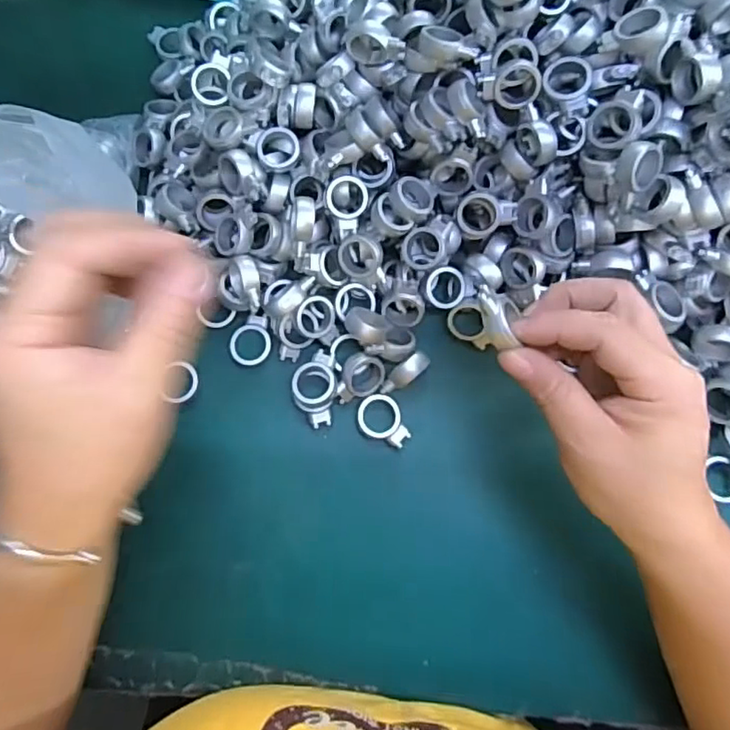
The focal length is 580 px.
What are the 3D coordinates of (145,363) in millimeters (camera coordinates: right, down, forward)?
(-77, -3, 199)

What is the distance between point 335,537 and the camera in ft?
1.174

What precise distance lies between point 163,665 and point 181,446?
0.117m

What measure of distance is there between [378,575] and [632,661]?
0.465 feet

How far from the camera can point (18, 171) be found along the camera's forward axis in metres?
0.277

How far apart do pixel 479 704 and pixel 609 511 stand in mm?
145

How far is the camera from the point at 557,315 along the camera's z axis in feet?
0.864

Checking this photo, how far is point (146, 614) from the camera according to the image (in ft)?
1.146

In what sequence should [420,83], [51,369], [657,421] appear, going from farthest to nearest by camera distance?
[420,83]
[657,421]
[51,369]

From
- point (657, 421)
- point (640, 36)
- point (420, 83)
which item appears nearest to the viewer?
point (657, 421)

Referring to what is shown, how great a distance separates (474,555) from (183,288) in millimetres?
247

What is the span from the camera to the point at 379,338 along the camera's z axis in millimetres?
343

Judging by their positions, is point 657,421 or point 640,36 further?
point 640,36

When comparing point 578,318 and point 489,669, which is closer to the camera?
point 578,318

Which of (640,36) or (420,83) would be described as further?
(420,83)

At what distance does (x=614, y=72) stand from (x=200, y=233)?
0.847 feet

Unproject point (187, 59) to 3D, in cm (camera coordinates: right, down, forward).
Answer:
(-12.6, -21.8, 37.5)

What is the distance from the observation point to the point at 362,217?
0.343m

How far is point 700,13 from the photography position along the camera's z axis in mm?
299

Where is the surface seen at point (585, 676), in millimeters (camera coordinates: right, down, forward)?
(118, 164, 357)

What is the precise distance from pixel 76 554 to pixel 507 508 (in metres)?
0.240

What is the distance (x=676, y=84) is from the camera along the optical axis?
30.8 centimetres

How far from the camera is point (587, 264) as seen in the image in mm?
347
